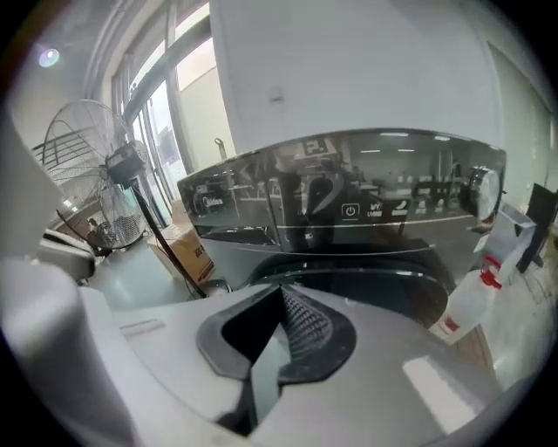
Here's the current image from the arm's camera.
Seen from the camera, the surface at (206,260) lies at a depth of 44.1 inches.
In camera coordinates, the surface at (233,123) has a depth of 31.3 inches.
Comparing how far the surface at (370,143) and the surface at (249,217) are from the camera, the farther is the surface at (249,217).
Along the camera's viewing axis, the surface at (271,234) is 7.1 inches out.
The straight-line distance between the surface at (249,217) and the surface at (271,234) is 1.5 inches.
